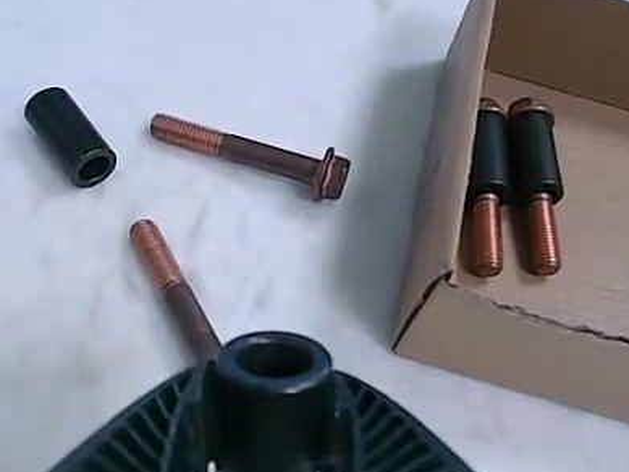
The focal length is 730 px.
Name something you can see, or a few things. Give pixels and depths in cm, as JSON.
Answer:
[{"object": "cardboard box", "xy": [542, 367], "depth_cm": 22.3}]

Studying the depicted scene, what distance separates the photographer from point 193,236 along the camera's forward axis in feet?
0.828

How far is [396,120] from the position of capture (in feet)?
0.994

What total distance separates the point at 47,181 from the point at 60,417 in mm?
88

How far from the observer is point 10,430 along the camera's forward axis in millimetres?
205

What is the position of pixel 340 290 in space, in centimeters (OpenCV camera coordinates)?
(0.9, 1.9, 25.1)

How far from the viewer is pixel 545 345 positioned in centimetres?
21.1

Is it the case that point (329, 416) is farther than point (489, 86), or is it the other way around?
point (489, 86)

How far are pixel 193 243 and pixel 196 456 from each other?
0.136 meters

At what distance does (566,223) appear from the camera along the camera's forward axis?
28.5cm

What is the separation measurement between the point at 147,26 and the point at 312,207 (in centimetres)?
11.0

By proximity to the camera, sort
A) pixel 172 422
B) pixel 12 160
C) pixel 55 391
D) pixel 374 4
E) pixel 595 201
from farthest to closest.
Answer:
pixel 374 4
pixel 595 201
pixel 12 160
pixel 55 391
pixel 172 422

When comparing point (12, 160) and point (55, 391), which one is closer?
point (55, 391)

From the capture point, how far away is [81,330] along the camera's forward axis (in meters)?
0.226

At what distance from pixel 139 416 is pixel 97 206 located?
0.496 feet

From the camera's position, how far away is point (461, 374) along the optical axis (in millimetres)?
241

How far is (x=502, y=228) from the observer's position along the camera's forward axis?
10.90 inches

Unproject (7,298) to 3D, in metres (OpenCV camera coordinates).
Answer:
(-0.097, 0.020, 0.227)
